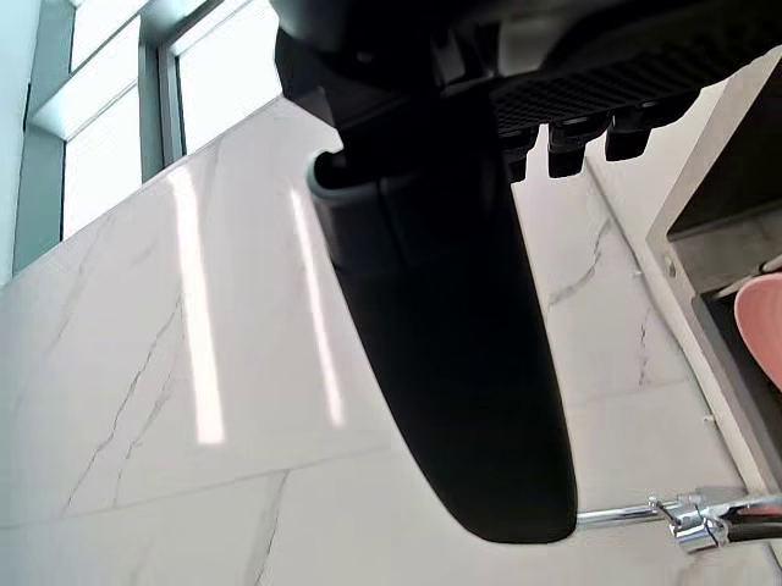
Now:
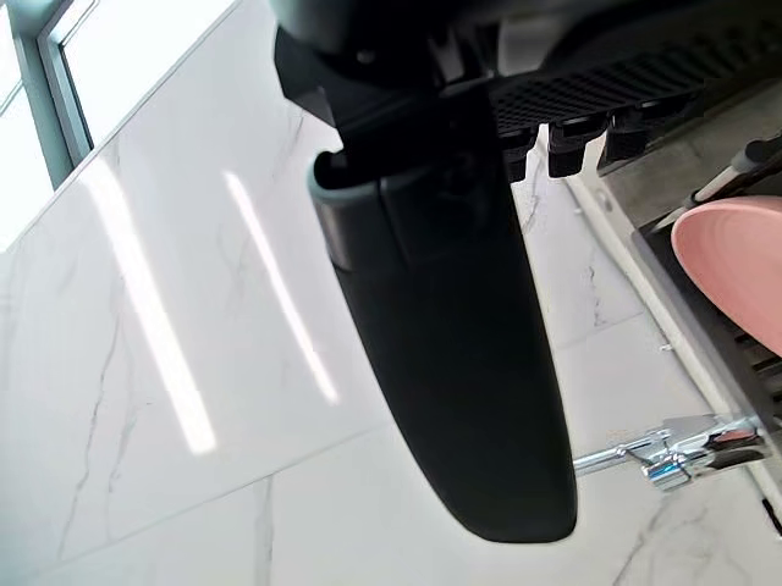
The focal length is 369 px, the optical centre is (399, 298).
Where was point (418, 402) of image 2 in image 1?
on the gripper
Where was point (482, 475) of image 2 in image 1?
on the gripper
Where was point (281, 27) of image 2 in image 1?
on the gripper
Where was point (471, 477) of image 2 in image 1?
on the gripper
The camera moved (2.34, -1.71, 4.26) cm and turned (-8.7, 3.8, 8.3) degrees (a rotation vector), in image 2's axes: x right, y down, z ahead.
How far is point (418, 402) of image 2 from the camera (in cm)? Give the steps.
Same point in image 1: it moves with the camera, so can't triangulate
Depth ≈ 6.0 cm
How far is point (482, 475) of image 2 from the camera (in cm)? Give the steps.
Same point in image 1: it moves with the camera, so can't triangulate
Depth ≈ 6.4 cm
